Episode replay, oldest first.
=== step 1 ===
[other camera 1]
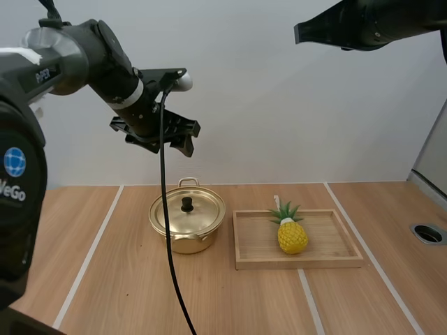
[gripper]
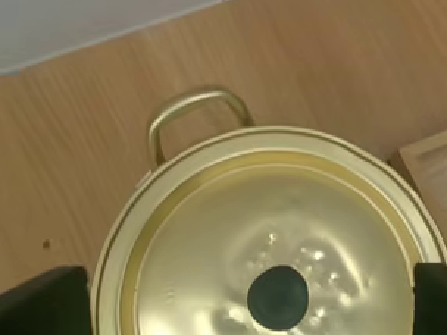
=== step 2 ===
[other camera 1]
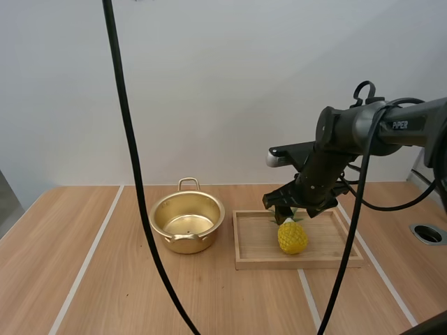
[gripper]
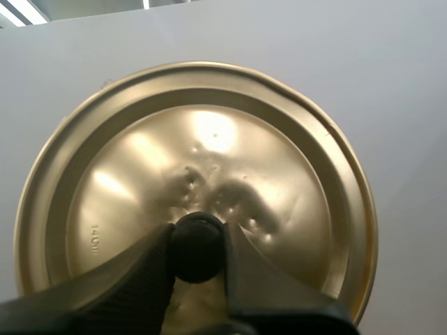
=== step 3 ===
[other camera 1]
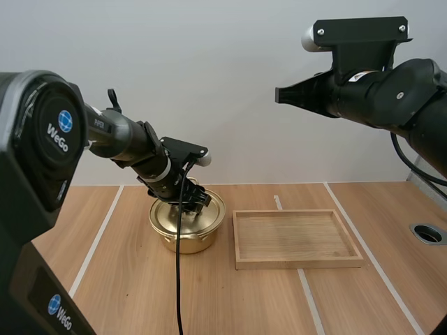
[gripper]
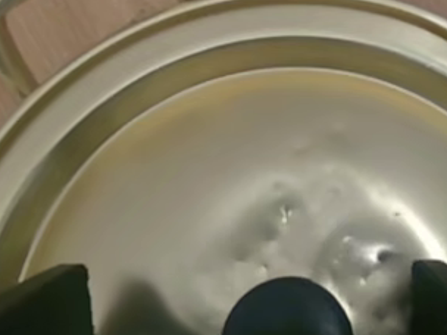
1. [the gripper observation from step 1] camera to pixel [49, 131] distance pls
38.0 centimeters
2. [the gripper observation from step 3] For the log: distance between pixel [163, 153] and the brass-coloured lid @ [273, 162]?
2.8 centimeters
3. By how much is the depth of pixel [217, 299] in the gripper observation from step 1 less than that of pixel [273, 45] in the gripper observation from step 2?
11.4 centimeters
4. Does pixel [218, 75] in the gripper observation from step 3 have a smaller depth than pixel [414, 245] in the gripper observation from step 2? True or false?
True
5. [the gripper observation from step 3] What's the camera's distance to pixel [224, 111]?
14.7 centimeters
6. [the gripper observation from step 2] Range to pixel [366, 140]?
46.8 centimeters
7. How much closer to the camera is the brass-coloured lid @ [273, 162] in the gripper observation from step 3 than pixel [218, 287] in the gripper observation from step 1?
13.6 centimeters
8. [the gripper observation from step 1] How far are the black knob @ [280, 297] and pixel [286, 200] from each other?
5.2 centimeters
